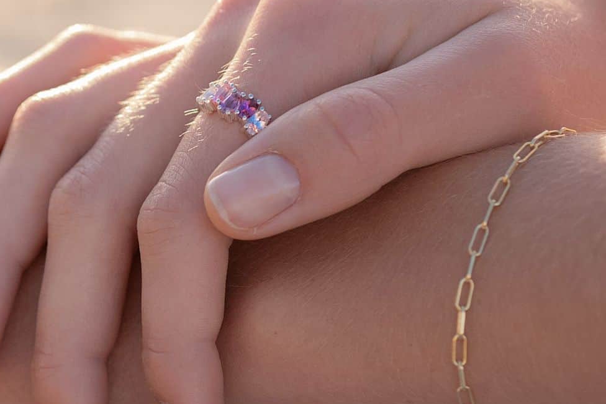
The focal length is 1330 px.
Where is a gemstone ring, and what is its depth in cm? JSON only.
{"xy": [235, 106], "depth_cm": 26.1}
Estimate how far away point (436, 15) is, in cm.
27.5
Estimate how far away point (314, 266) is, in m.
0.261
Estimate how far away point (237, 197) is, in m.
0.244
